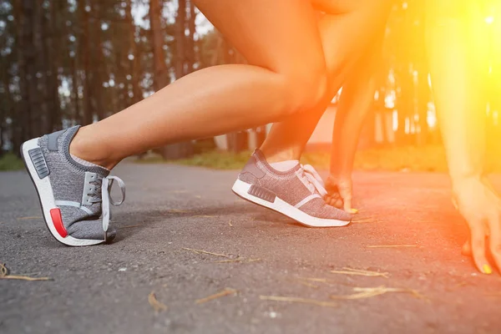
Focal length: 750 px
<question>Is the distance from the camera to the white shoelace at [108, 198] greater than the distance to the fallen pine needle at [375, 292]?</question>
<answer>yes</answer>
<question>Work out how far the gray sneaker at [70, 190] is from the camera's viewpoint. Round it.</question>
<answer>approx. 5 feet</answer>
<question>How far from the camera would you say the white rubber sole at [285, 208] is? Round it.</question>
<answer>approx. 5 feet</answer>
<question>How far off is point [478, 4] from whoever took this picture? Round it.</question>
<answer>approx. 5 feet</answer>
